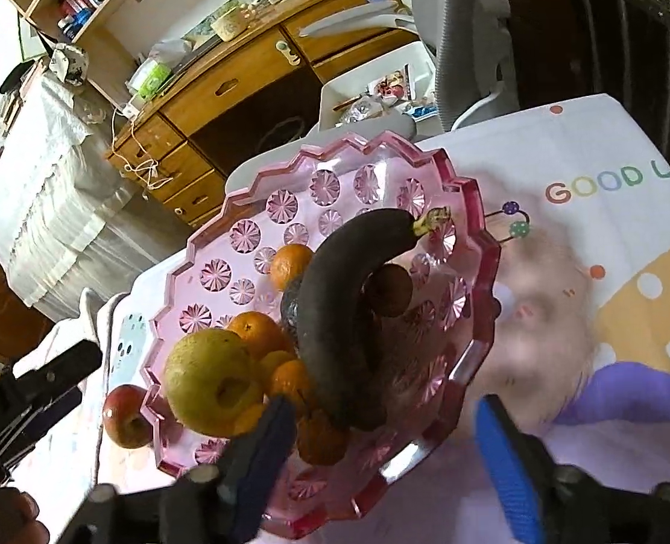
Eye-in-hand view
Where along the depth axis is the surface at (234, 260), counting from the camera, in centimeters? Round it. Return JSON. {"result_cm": 32}
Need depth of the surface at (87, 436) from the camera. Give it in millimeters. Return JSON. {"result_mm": 660}
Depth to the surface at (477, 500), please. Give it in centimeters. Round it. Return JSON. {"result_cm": 16}
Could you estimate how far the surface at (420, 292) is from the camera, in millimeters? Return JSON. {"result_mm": 226}
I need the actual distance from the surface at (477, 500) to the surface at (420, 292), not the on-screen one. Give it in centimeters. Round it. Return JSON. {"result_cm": 13}
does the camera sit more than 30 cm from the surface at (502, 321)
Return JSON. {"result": false}
